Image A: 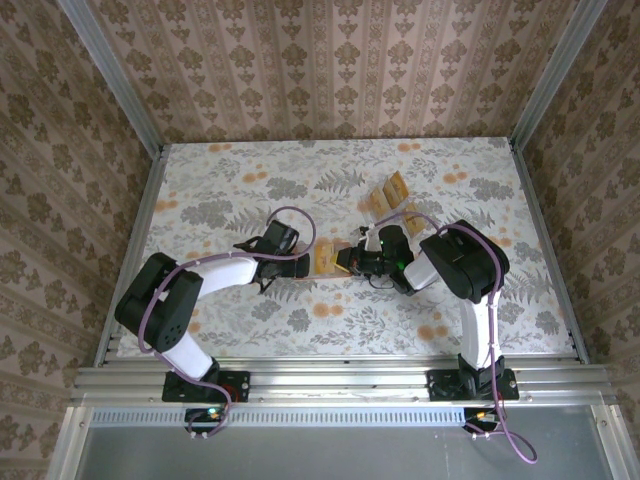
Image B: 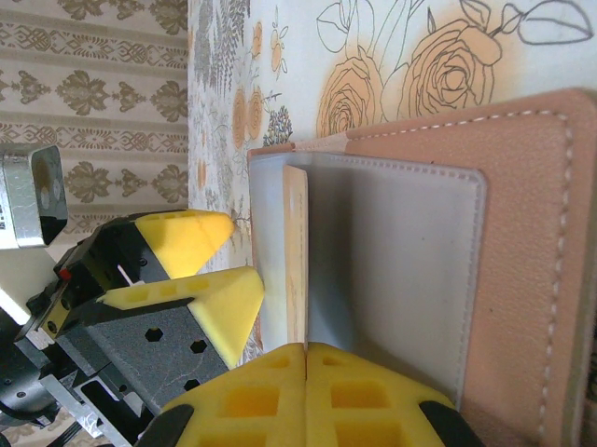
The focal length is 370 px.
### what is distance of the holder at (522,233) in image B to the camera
around 53 mm

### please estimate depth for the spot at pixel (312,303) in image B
around 131 mm

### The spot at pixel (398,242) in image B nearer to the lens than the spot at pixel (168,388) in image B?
yes

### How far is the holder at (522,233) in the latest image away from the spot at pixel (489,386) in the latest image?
around 27 mm

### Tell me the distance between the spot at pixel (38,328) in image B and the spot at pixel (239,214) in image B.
around 130 mm

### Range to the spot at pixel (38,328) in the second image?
around 146 mm

